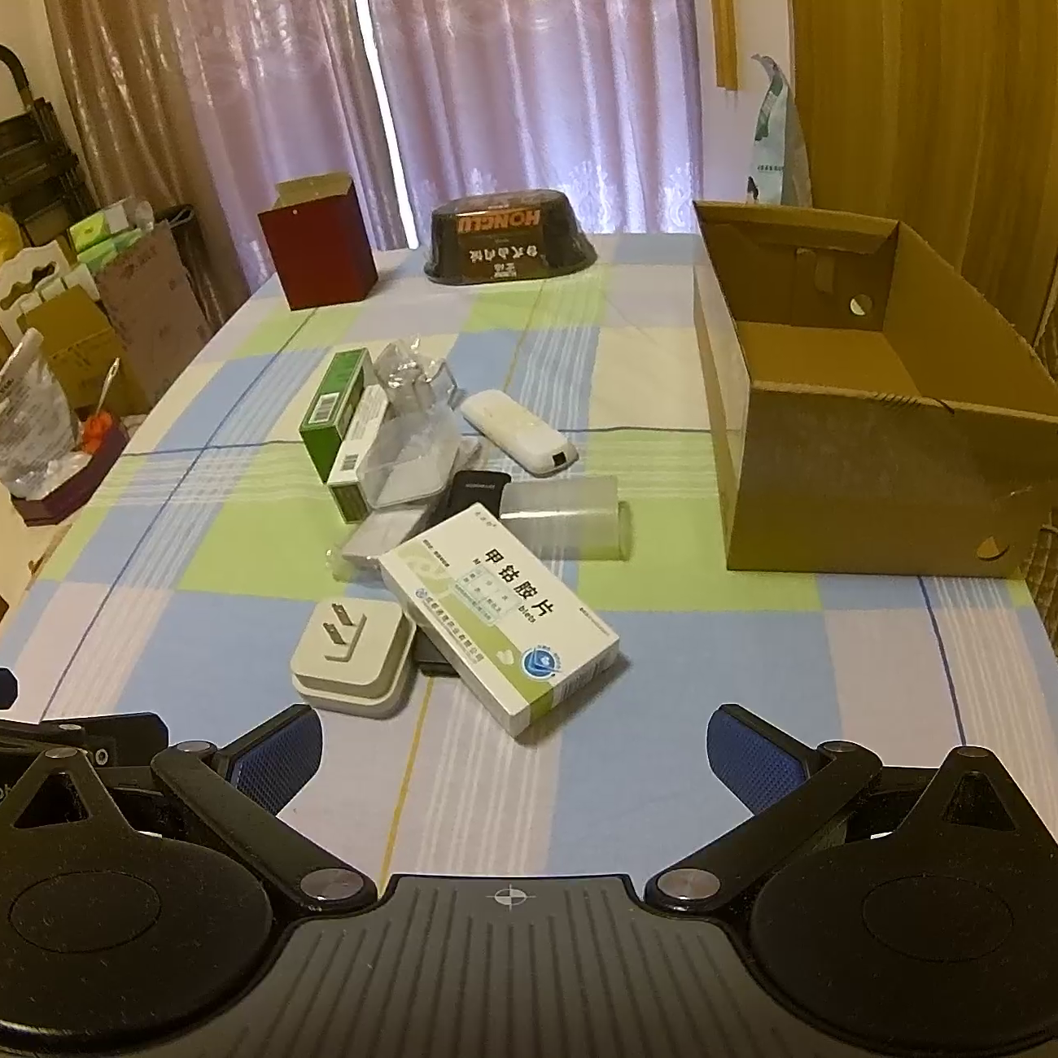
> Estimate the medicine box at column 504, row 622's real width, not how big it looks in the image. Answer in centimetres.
about 7.2cm
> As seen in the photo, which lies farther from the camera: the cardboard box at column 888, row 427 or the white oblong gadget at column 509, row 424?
the white oblong gadget
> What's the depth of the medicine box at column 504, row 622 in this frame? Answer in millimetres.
about 306mm
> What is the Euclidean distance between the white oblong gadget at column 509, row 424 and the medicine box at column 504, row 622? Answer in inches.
about 7.8in
